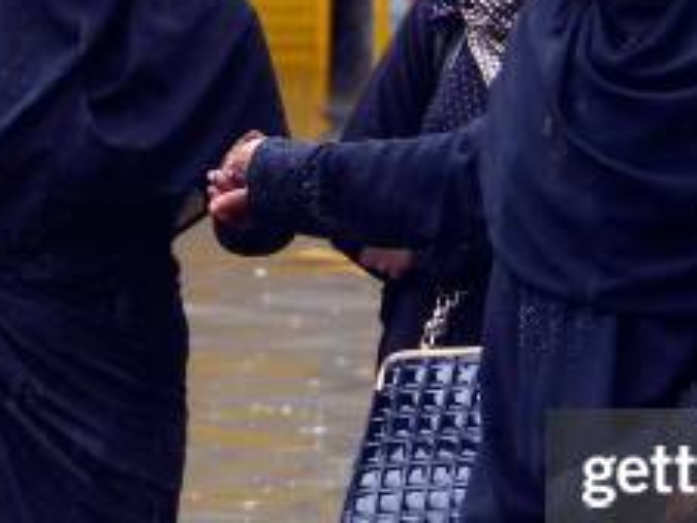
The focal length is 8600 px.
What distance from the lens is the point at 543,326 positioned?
9.81 meters

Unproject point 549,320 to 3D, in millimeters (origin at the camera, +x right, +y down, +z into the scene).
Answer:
(229, 67, 9801)

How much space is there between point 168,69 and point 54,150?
28 cm

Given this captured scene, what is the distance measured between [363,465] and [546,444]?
1120 millimetres

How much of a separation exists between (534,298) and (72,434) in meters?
1.98

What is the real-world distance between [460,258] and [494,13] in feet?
1.08

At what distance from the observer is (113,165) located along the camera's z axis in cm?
1162

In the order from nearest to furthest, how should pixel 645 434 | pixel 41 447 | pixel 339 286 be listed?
pixel 645 434, pixel 41 447, pixel 339 286

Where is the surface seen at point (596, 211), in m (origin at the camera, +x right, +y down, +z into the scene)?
(0.28, -0.06, 9.74)

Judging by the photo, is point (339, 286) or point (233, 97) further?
point (339, 286)

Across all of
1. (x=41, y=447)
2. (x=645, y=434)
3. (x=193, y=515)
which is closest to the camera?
(x=645, y=434)

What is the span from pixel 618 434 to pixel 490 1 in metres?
1.72

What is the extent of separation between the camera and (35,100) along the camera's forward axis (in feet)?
38.0

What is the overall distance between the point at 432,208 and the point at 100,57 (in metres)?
1.37

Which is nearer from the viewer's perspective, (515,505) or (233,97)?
(515,505)

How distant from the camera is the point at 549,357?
9.77 metres

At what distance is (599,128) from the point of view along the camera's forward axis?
9.77 meters

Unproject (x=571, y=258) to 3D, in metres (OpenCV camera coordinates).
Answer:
(0.25, 0.00, 9.74)

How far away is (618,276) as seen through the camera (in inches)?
381

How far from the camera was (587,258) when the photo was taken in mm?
9724

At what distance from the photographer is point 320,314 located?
22.8 meters

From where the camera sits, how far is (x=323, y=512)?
16.0m

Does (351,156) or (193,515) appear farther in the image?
(193,515)
